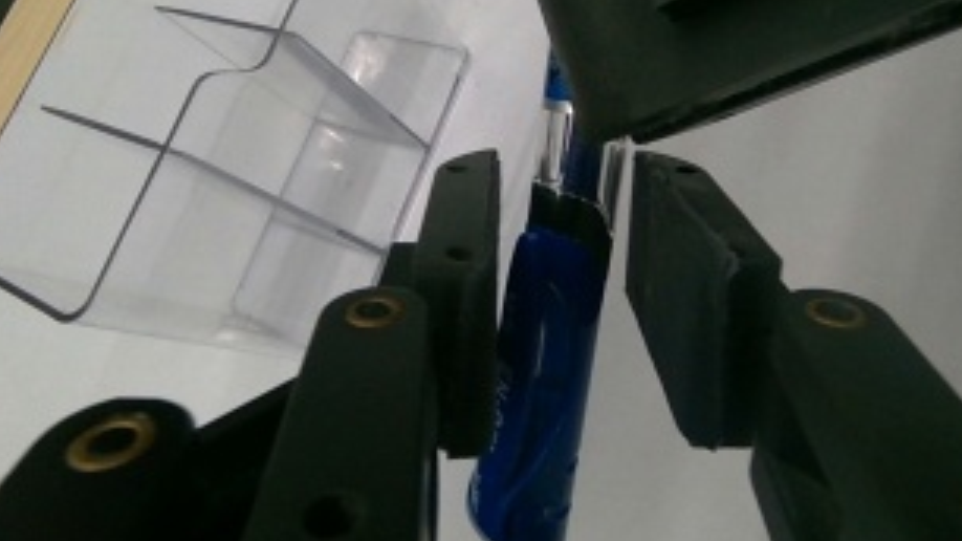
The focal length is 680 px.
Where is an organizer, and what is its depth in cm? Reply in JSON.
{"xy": [196, 180], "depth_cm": 16.3}
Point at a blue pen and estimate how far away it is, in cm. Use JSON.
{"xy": [520, 492], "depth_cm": 9.1}
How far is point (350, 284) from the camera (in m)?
0.231
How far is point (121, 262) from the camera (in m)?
0.150
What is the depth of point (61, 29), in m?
0.183
